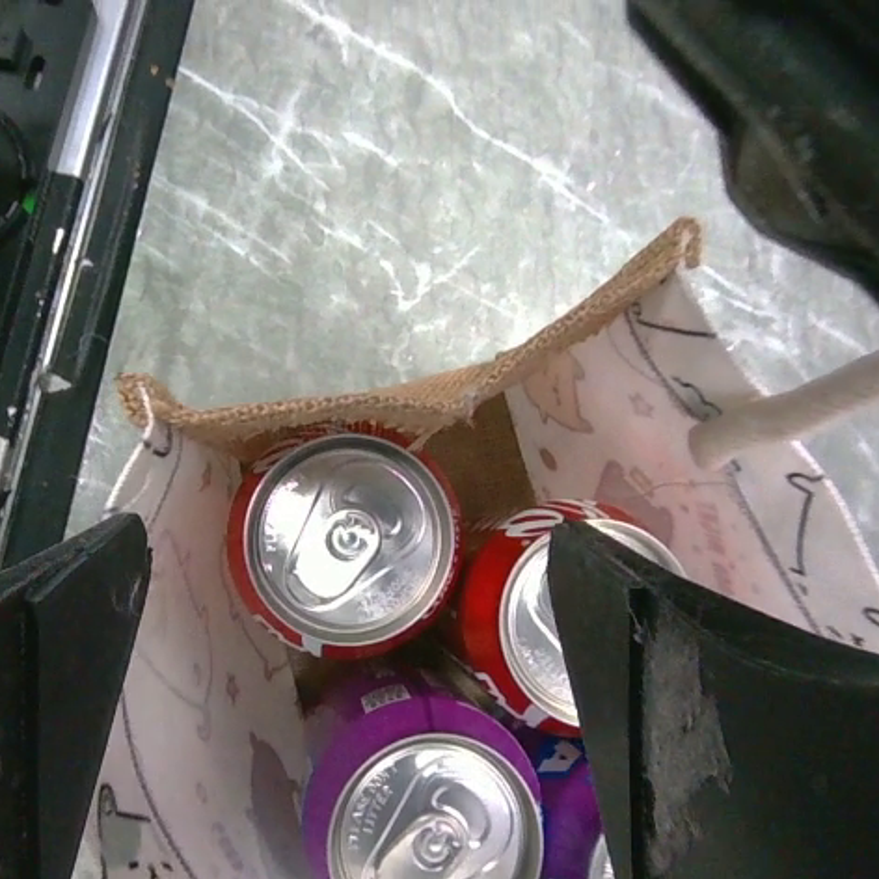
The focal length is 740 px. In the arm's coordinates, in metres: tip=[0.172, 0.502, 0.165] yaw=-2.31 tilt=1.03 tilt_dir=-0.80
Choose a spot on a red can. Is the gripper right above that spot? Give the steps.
Red can: pixel (343, 516)
Where the gripper would land: (349, 530)
Gap right in the picture ≈ -0.002 m
Gap up in the picture ≈ 0.004 m
Picture right, in the arm's axes = (cos(yaw), sin(yaw)) = (cos(-2.31), sin(-2.31)) = (-0.674, -0.739)
Picture up, in the arm's axes = (-sin(yaw), cos(yaw)) = (0.739, -0.674)
Move = gap right × picture right + gap up × picture up = -0.002 × (-0.674, -0.739) + 0.004 × (0.739, -0.674) = (0.004, -0.001) m
Target = tip + move = (0.172, 0.502) + (0.004, -0.001) = (0.176, 0.501) m
Distance to move = √(0.004² + (-0.001)²) = 0.004 m
Lined up (within 0.02 m)? 0.004 < 0.02, so yes
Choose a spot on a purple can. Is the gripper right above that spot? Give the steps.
Purple can: pixel (421, 801)
Where the gripper would land: (349, 530)
Gap right in the picture ≈ 0.019 m
Gap up in the picture ≈ -0.067 m
Picture right, in the arm's axes = (cos(yaw), sin(yaw)) = (cos(-2.31), sin(-2.31)) = (-0.674, -0.739)
Picture up, in the arm's axes = (-sin(yaw), cos(yaw)) = (0.739, -0.674)
Move = gap right × picture right + gap up × picture up = 0.019 × (-0.674, -0.739) + (-0.067) × (0.739, -0.674) = (-0.062, 0.031) m
Target = tip + move = (0.172, 0.502) + (-0.062, 0.031) = (0.110, 0.533) m
Distance to move = √((-0.062)² + 0.031²) = 0.069 m
Lined up (within 0.02 m)? 0.069 ≥ 0.02, so no
